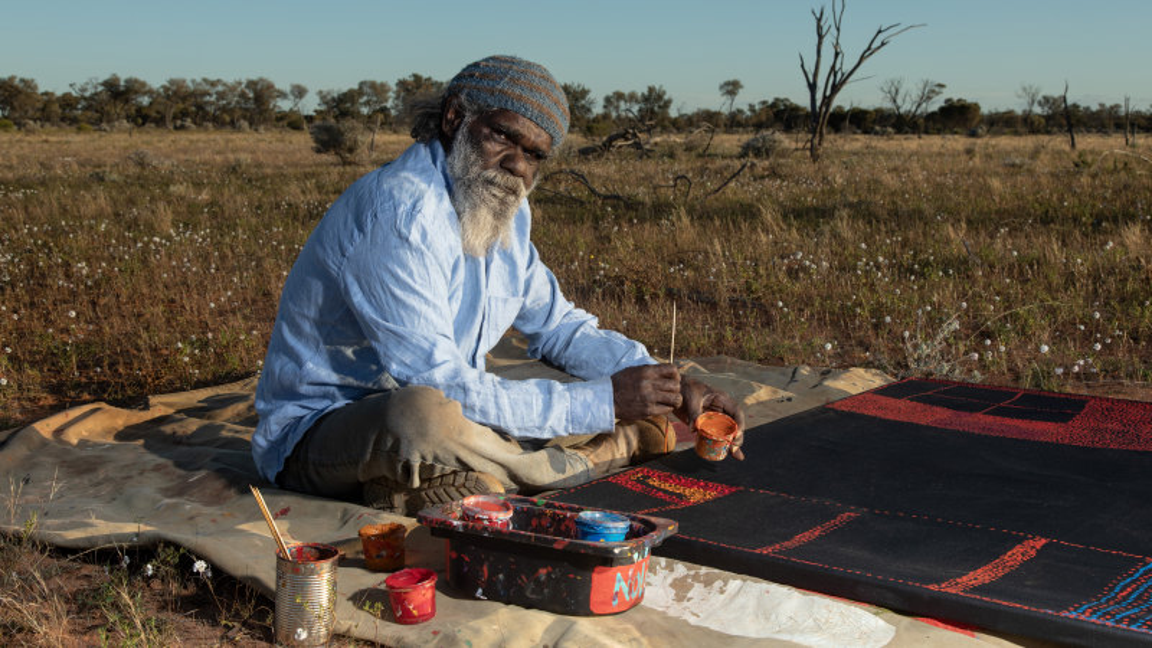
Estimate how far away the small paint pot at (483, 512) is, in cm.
273.8
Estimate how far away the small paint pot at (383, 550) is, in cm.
287.9
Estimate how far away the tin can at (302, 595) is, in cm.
246.1
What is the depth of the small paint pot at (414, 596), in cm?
254.7
